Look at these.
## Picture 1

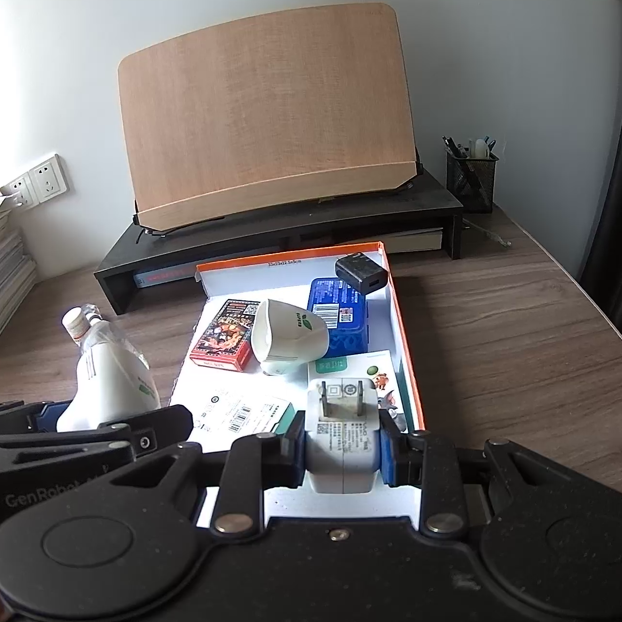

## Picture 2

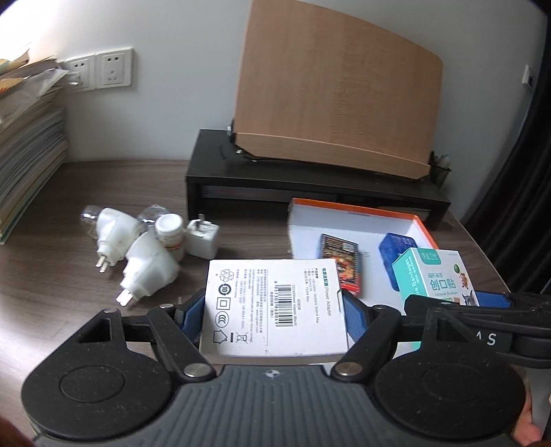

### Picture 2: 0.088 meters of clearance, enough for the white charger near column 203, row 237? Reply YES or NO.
YES.

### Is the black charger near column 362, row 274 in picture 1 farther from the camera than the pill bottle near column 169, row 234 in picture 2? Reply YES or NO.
YES.

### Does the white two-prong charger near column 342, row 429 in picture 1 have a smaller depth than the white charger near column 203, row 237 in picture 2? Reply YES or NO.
YES.

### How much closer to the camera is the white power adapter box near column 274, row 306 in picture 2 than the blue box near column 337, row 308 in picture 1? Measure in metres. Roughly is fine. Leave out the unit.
0.22

